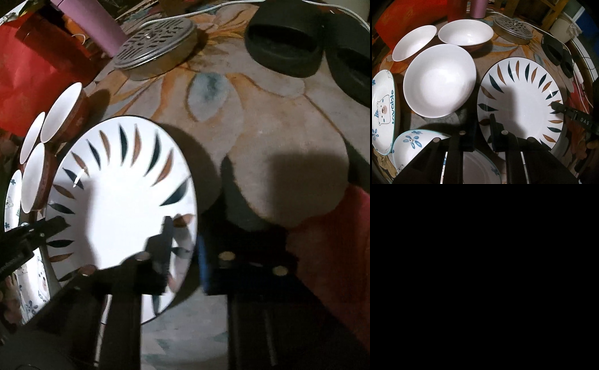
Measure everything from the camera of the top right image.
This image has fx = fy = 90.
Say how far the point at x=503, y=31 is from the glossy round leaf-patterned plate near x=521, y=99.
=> 18.8 cm
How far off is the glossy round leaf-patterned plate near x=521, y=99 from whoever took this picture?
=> 15.9 cm
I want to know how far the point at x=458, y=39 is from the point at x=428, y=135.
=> 19.3 cm
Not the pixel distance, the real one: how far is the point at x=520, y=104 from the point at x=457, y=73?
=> 12.3 cm
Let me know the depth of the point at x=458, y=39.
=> 16.1 cm
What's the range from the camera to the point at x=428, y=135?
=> 9.0 cm
